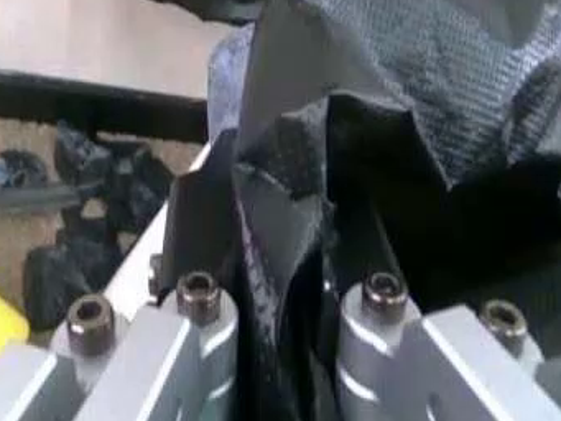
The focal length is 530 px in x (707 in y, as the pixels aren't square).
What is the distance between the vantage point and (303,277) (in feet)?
0.325

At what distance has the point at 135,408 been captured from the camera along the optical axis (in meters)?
0.067

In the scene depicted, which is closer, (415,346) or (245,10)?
(415,346)

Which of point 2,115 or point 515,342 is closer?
point 515,342

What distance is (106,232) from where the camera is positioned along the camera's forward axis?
52.5cm

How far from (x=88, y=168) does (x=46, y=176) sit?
4.2 centimetres

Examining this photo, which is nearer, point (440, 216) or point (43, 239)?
point (440, 216)

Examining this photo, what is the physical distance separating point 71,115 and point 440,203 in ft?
1.631

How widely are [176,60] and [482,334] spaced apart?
1.616ft

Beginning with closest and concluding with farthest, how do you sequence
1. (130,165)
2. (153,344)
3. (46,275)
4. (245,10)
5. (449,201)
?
(153,344)
(449,201)
(245,10)
(46,275)
(130,165)

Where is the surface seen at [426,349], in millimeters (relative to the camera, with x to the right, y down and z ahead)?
(20, 15, 79)

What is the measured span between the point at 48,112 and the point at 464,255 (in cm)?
49.8

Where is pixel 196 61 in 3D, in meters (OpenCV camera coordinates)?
(-0.087, -0.116, 0.544)

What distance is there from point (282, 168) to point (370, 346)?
31 mm

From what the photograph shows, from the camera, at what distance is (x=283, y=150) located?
10.4 centimetres

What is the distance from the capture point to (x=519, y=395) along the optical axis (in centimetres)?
7.0

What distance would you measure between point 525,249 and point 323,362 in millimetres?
61

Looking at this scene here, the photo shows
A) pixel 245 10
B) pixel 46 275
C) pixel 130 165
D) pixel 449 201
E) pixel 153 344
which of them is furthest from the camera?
pixel 130 165

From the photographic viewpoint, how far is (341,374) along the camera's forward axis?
0.094 m

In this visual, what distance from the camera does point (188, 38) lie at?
520 millimetres

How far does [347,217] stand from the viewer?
11.0cm

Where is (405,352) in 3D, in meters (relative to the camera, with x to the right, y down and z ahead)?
(0.019, 0.016, 0.085)

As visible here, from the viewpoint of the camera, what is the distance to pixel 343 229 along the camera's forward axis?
0.108 meters
